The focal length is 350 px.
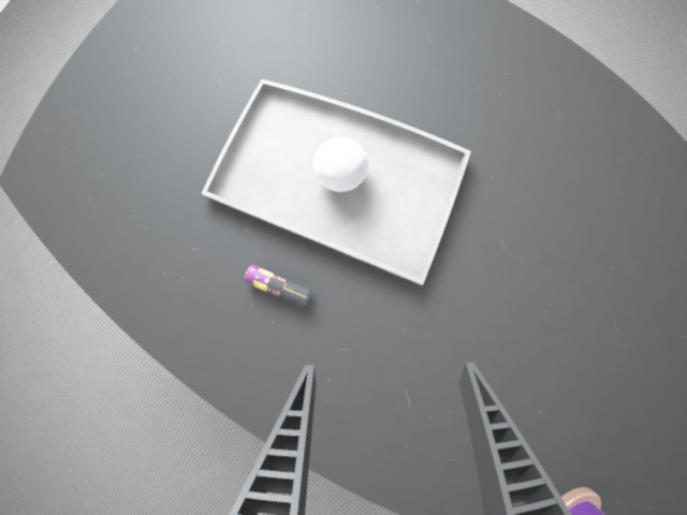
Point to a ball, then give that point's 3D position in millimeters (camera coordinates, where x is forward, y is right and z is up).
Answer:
(340, 164), at (324, -3, 89)

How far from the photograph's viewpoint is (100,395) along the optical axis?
1215mm

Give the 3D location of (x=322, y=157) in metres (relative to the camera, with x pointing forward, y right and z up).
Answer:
(0.330, -0.021, 0.098)

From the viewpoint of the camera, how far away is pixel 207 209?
0.387 metres

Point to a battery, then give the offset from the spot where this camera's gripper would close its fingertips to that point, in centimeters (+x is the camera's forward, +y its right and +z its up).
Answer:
(277, 285), offset (24.8, -8.3, 0.8)

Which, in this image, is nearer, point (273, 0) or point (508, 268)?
point (508, 268)

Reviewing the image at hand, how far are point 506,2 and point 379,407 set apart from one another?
607mm

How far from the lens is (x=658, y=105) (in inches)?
47.79

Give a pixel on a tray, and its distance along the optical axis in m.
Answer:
(359, 218), 0.374 m

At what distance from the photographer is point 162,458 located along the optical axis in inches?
46.28

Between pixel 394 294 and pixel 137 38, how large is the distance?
57.2 cm

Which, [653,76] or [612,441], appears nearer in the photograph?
[612,441]

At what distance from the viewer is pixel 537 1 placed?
1.301 meters

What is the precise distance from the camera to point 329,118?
1.271 ft

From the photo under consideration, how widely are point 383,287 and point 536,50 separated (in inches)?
16.14

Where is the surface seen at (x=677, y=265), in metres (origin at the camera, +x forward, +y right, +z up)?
(0.347, 0.501, -0.012)

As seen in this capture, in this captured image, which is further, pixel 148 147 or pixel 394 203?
pixel 148 147

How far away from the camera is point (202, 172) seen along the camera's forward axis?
39.3cm

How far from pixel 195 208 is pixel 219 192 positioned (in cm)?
3.6

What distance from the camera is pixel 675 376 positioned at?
13.02 inches
